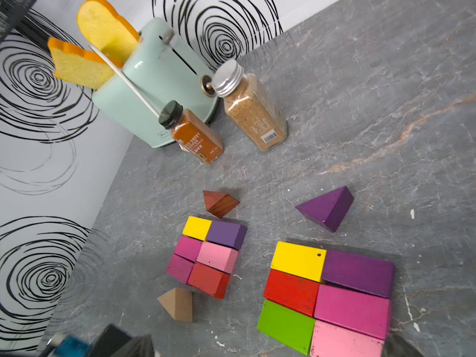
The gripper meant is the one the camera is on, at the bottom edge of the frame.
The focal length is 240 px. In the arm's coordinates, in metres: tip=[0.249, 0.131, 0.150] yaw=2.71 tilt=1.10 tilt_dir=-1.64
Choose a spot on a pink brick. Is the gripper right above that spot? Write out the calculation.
Pink brick: at (342, 347)
Where the gripper would land: (364, 354)
Offset right in the picture ~ -0.016 m
Offset up in the picture ~ 0.004 m
Picture right, in the arm's axes = (cos(yaw), sin(yaw)) = (cos(2.71), sin(2.71)) = (-0.908, 0.418)
Picture up, in the arm's axes = (-sin(yaw), cos(yaw)) = (-0.418, -0.908)
Move = offset right * picture right + offset up * picture up = -0.016 * (-0.908, 0.418) + 0.004 * (-0.418, -0.908) = (0.013, -0.010) m
Goal = tip + move = (0.249, 0.131) + (0.013, -0.010) = (0.262, 0.121) m
Distance to move = sqrt(0.013**2 + (-0.010)**2) = 0.016 m
Lined up (within 0.02 m)? 0.016 < 0.02, so yes
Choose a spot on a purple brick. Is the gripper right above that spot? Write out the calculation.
Purple brick: at (359, 273)
Where the gripper would land: (364, 354)
Offset right in the picture ~ 0.007 m (measured parallel to the ground, though from here the point appears left of the landing spot)
Offset up in the picture ~ 0.058 m
Picture right, in the arm's axes = (cos(yaw), sin(yaw)) = (cos(2.71), sin(2.71)) = (-0.908, 0.418)
Picture up, in the arm's axes = (-sin(yaw), cos(yaw)) = (-0.418, -0.908)
Move = offset right * picture right + offset up * picture up = 0.007 * (-0.908, 0.418) + 0.058 * (-0.418, -0.908) = (-0.031, -0.050) m
Goal = tip + move = (0.249, 0.131) + (-0.031, -0.050) = (0.218, 0.081) m
Distance to move = sqrt((-0.031)**2 + (-0.050)**2) = 0.059 m
Lined up (within 0.02 m)? 0.059 >= 0.02, so no
